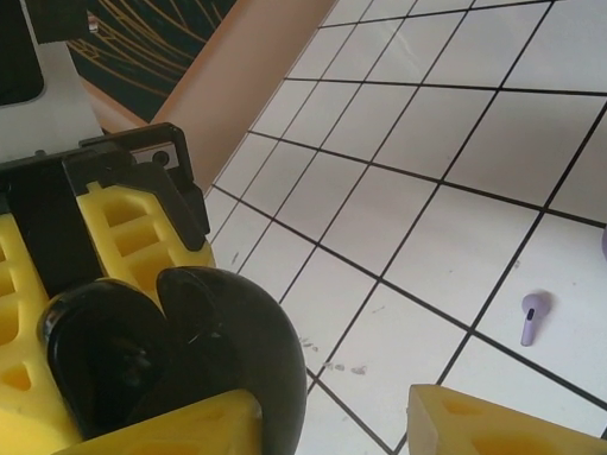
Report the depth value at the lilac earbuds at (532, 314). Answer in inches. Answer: 11
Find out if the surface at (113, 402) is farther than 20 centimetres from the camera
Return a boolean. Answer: False
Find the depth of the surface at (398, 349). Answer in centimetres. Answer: 35
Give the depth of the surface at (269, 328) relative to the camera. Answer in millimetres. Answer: 89
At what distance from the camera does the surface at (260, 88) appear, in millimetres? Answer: 793
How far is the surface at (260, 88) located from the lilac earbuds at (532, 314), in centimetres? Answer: 62
